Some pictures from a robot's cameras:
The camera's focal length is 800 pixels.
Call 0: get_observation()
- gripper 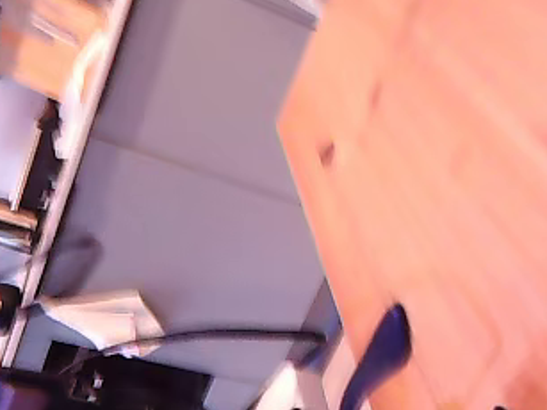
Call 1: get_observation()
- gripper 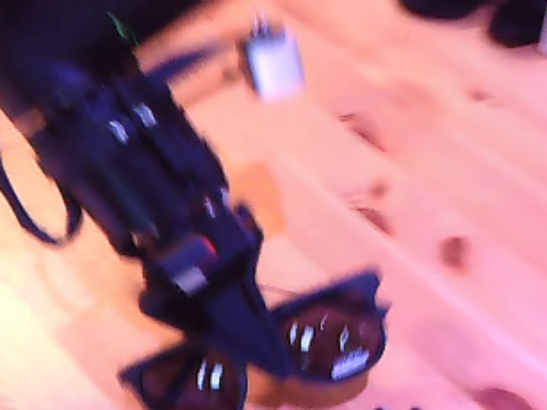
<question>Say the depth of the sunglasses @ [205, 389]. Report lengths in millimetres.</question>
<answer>About 384 millimeters</answer>
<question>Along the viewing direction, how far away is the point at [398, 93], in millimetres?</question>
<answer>About 574 millimeters</answer>
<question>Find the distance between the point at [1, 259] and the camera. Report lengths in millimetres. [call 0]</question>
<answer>About 2541 millimeters</answer>
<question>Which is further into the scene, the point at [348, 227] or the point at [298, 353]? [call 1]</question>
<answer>The point at [348, 227]</answer>
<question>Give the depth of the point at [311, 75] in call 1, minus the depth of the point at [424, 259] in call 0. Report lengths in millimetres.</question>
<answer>146 millimeters</answer>
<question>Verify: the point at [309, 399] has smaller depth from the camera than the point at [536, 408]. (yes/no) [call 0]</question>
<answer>No</answer>
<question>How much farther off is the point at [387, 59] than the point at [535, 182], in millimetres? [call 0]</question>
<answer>About 247 millimeters</answer>
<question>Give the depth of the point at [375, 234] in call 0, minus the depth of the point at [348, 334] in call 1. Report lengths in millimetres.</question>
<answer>132 millimeters</answer>
